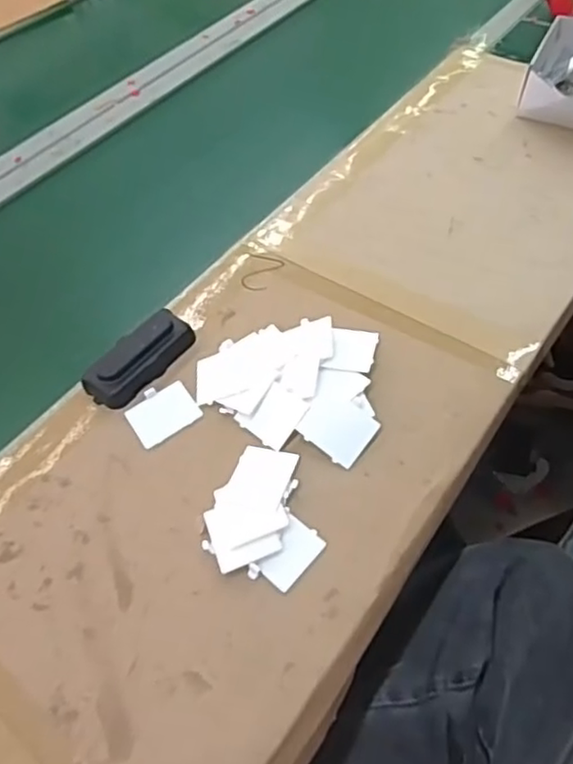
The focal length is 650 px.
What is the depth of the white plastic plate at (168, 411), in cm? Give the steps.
Opposite edges: (133, 432), (190, 394)
Real span ≈ 6.1 cm
Span in the image = √((190 - 133)² + (432 - 394)²) = 69 px
Distance = focal length × real span / span in the image = 650 × 6.1 / 69 = 57.5 cm
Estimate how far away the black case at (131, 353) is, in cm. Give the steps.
Opposite edges: (93, 401), (181, 319)
Real span ≈ 11.4 cm
Span in the image = √((181 - 93)² + (401 - 319)²) = 120 px
Distance = focal length × real span / span in the image = 650 × 11.4 / 120 = 61.8 cm
